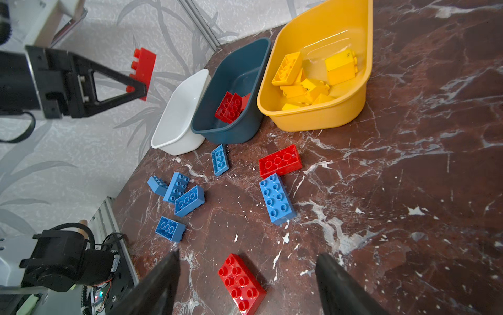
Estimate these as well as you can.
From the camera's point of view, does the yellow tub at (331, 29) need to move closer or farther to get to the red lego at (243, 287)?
closer

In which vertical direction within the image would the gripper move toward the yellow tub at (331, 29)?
up

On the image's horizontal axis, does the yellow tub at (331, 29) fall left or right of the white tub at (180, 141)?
right

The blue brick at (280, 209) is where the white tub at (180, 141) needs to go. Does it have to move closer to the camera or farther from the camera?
closer

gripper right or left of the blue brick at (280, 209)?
left

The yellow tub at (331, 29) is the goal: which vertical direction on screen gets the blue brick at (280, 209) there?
up

